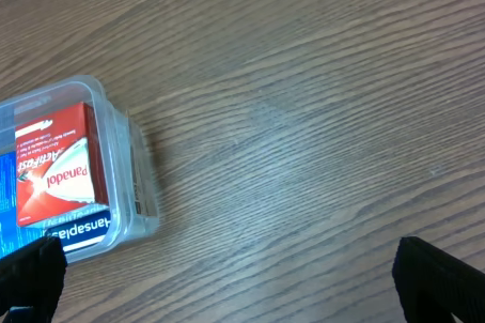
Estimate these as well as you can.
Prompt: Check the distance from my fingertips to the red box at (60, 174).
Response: 22.0 cm

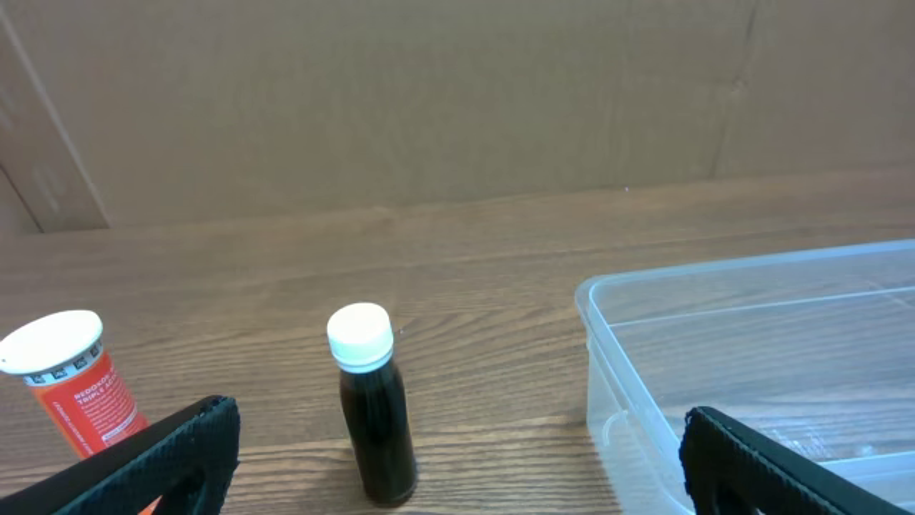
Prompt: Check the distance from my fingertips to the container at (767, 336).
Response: 26.3 cm

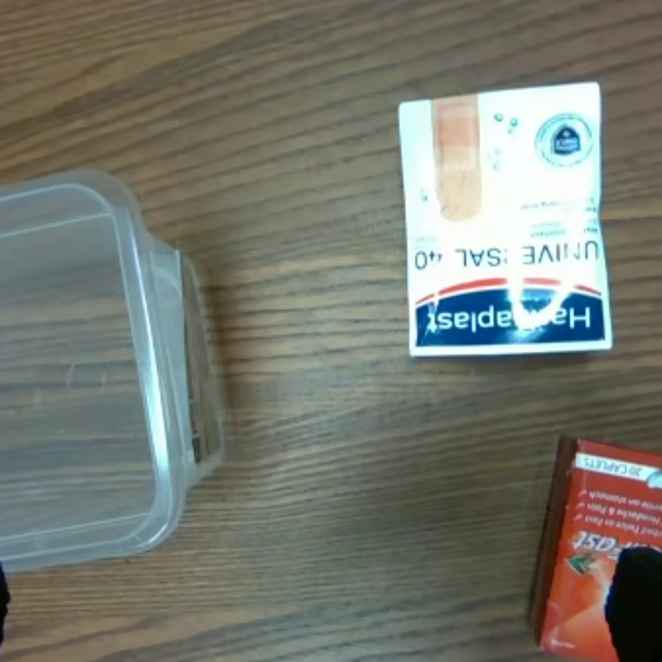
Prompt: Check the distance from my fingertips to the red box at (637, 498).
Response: 20.7 cm

